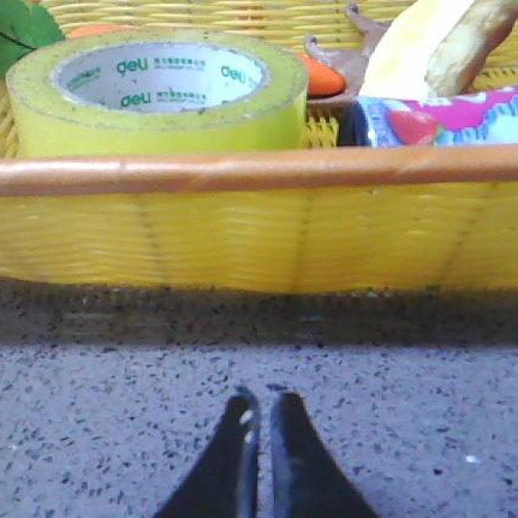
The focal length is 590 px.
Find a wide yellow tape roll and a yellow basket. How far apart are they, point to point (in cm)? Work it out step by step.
Wide yellow tape roll: pixel (130, 90), depth ≈ 26.4 cm
Yellow basket: pixel (317, 219), depth ≈ 15.4 cm
Offset in the image plane ≈ 10.0 cm
Depth offset = 26.4 - 15.4 = 11.0 cm
Total distance = sqrt(offset in the image plane^2 + depth offset^2) = sqrt(10.0^2 + 11.0^2) = 14.9 cm
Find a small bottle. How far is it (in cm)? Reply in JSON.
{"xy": [510, 114], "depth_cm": 20.4}
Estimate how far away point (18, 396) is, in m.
0.173
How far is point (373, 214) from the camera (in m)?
0.152
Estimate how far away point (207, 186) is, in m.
0.139
